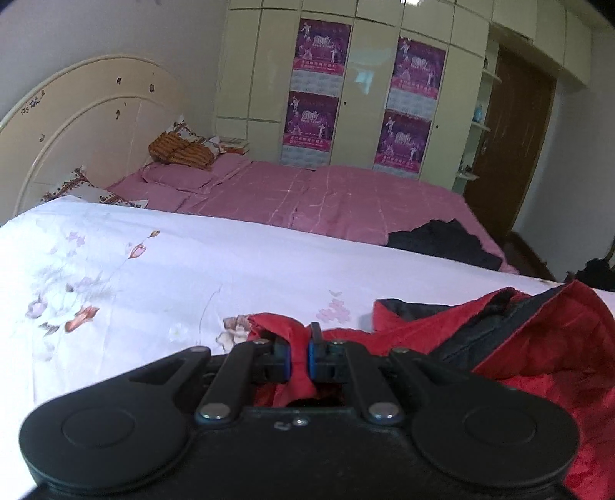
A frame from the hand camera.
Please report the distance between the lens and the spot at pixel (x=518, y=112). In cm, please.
193.3 cm
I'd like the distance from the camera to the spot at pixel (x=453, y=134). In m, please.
1.868 m
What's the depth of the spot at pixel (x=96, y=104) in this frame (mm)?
788 mm
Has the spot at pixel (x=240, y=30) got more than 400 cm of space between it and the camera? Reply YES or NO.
NO
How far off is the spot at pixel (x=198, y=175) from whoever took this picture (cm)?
133.4 cm
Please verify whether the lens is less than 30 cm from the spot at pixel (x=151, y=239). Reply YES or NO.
NO
